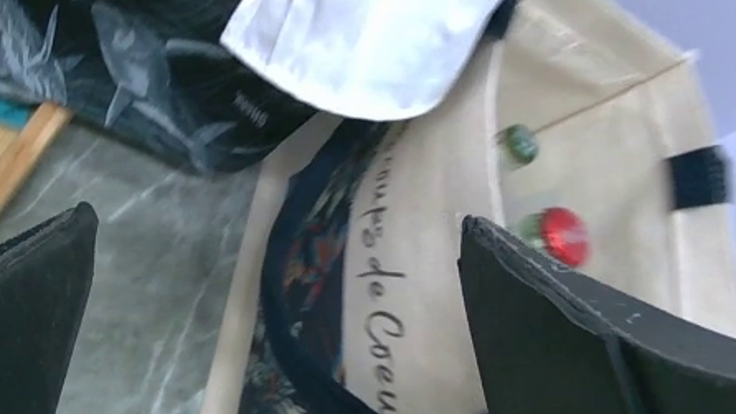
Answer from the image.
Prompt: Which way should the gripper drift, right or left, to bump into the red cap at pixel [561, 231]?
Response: right

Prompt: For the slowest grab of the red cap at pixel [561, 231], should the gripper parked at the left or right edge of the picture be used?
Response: left

